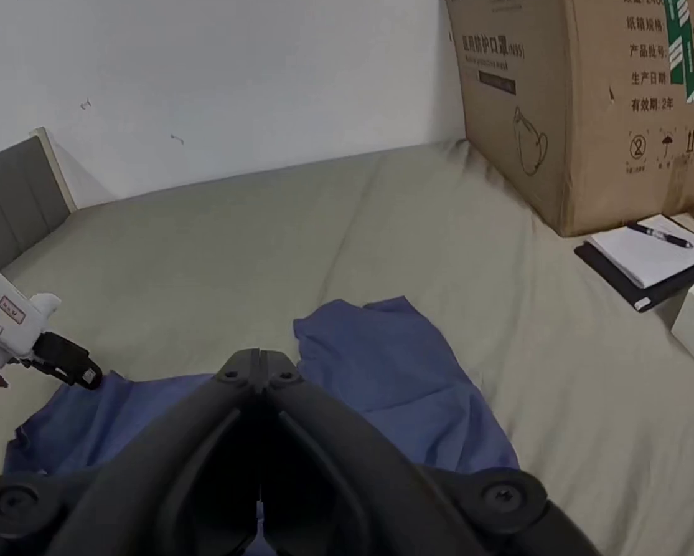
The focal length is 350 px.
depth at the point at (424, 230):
627 millimetres
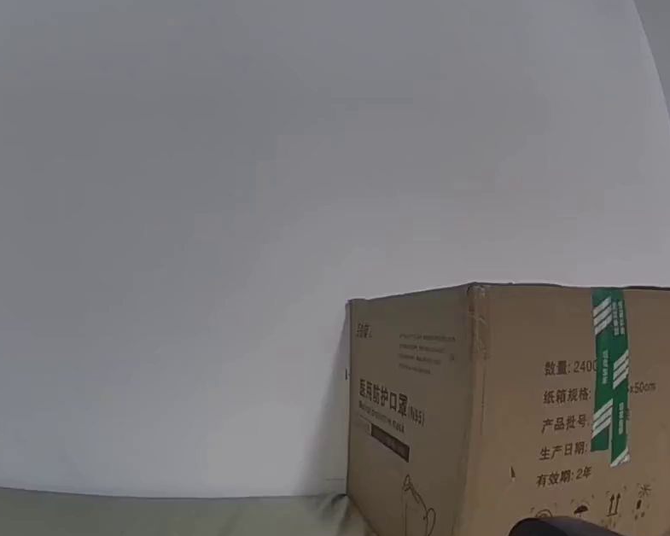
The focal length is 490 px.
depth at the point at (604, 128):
1588 millimetres
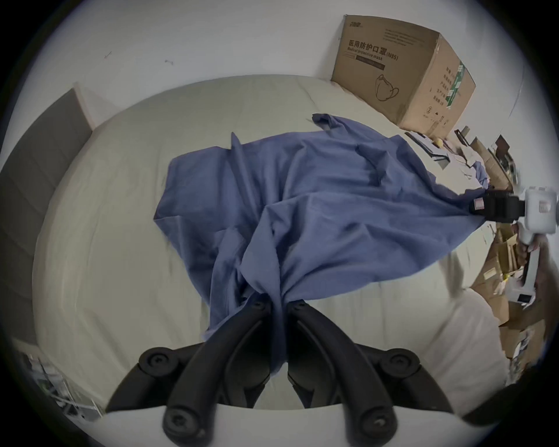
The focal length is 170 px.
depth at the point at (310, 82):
608 millimetres
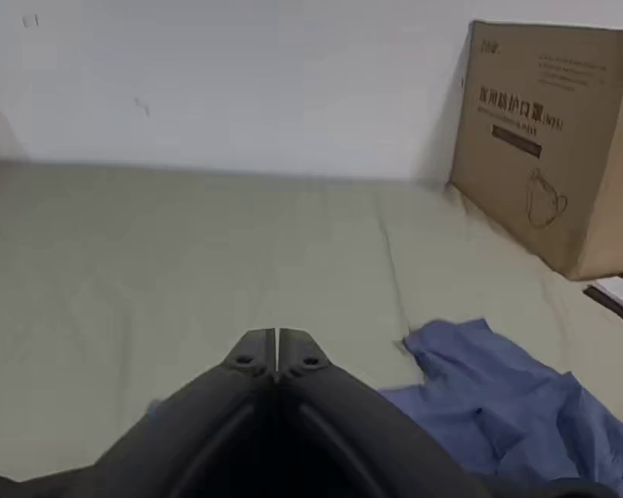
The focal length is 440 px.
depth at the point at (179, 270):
703 millimetres
